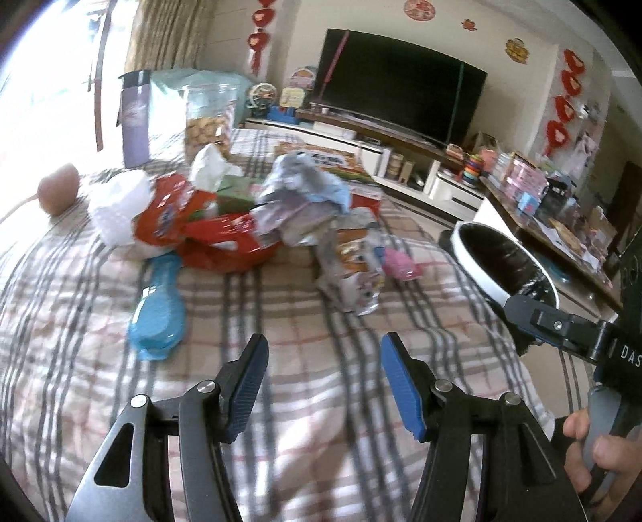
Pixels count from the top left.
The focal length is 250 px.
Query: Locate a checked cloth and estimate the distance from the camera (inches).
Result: column 281, row 321, 7 in
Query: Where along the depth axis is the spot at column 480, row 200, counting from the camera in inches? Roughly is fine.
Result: 55
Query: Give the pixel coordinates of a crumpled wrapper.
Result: column 355, row 277
